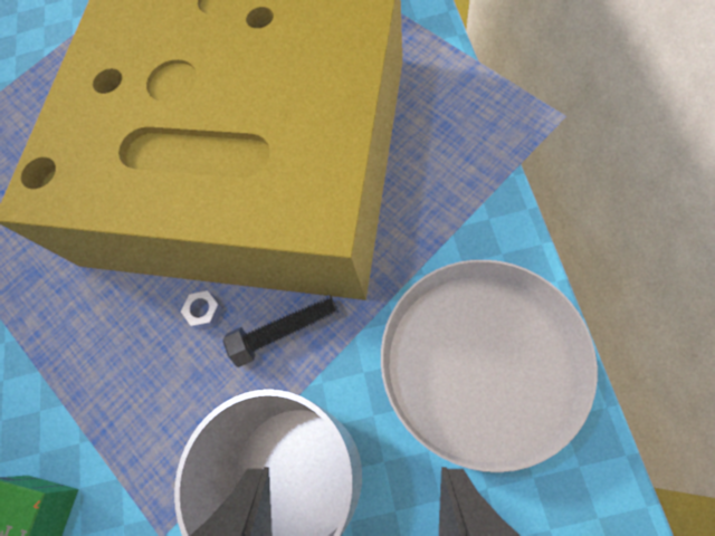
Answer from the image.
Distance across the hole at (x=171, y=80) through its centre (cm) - 2.9cm
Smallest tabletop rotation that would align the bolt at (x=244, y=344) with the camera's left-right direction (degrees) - 24°
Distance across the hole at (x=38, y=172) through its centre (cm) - 2.0cm
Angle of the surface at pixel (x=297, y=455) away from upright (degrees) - 90°
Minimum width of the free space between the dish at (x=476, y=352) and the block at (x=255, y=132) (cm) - 2.1cm
